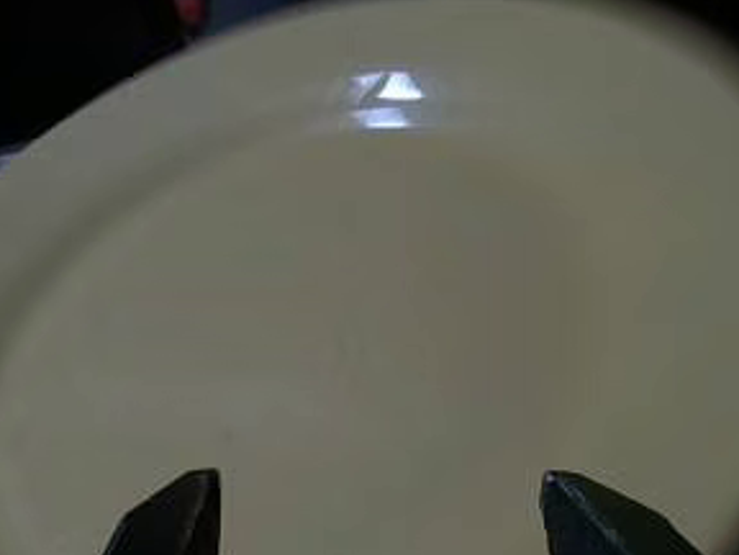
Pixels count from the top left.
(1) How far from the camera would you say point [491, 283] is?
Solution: 20.6 cm
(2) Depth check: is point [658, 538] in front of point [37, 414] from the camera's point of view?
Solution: Yes
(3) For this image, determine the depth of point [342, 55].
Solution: 25.5 cm
